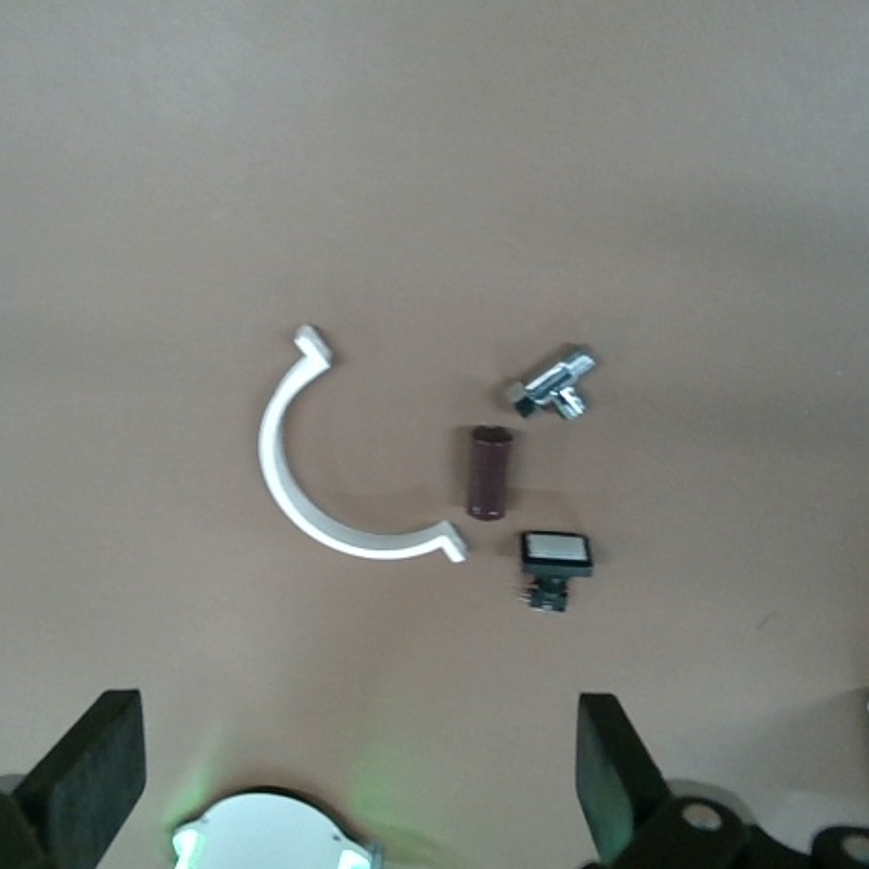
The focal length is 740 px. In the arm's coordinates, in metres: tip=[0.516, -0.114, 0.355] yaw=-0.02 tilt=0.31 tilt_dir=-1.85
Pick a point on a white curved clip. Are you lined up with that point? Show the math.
White curved clip: pixel (359, 543)
Where the gripper would land: (431, 349)
Offset right in the picture ≈ -0.053 m
Offset up in the picture ≈ -0.145 m
Picture right, in the arm's axes = (cos(yaw), sin(yaw)) = (cos(-0.02), sin(-0.02)) = (1.000, -0.020)
Picture up, in the arm's axes = (-sin(yaw), cos(yaw)) = (0.020, 1.000)
Move = offset right × picture right + offset up × picture up = -0.053 × (1.000, -0.020) + (-0.145) × (0.020, 1.000) = (-0.056, -0.144) m
Target = tip + move = (0.516, -0.114) + (-0.056, -0.144) = (0.460, -0.258) m
Distance to move = √((-0.056)² + (-0.144)²) = 0.155 m
Lined up (within 0.02 m)? 0.155 ≥ 0.02, so no
